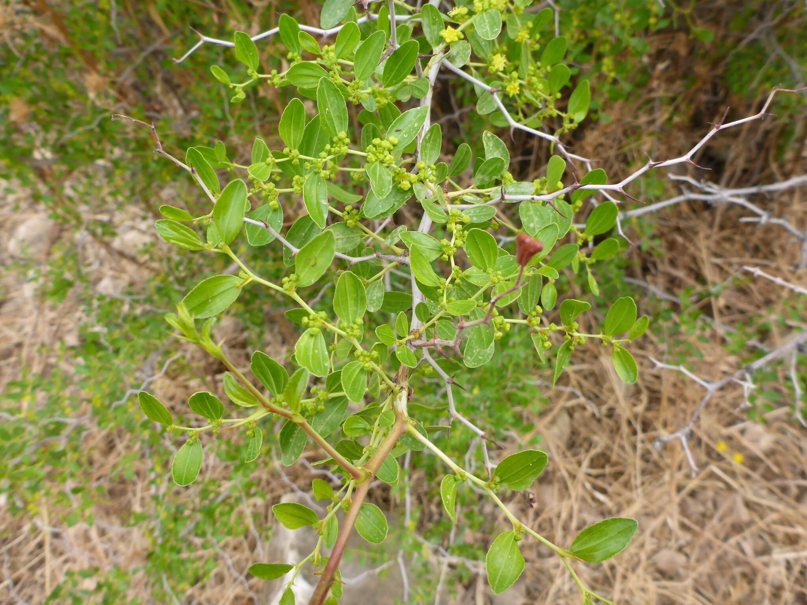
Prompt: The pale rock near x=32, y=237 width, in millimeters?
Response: My estimate is 54 mm.

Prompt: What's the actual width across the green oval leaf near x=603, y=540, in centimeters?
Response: Probably around 1.3 cm.

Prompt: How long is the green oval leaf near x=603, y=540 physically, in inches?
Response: around 1.0 in

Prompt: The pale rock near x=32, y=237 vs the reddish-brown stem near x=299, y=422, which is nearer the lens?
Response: The reddish-brown stem is closer.

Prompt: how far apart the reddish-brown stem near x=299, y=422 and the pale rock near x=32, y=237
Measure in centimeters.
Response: Around 79.6 cm.

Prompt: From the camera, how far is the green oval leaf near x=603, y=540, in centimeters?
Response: 20.4 cm.

